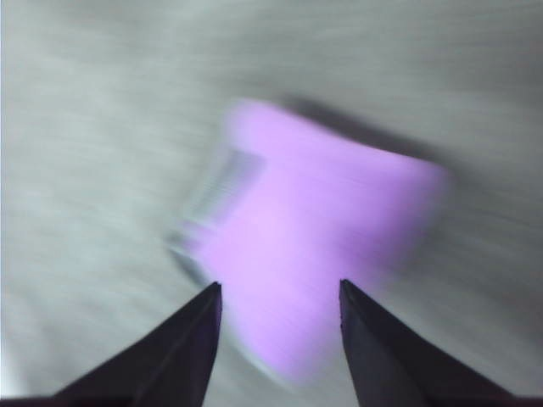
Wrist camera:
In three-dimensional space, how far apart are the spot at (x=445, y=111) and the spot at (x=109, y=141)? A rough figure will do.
269 mm.
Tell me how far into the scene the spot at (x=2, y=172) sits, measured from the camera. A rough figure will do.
416 mm.
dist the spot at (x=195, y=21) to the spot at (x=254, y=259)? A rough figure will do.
205 mm.
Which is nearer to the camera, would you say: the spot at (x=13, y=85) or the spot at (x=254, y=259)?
The spot at (x=254, y=259).
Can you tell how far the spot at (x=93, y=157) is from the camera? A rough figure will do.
340 mm.
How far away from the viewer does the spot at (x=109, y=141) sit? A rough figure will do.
333 mm.
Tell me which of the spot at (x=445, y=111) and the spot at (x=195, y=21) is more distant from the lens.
The spot at (x=195, y=21).
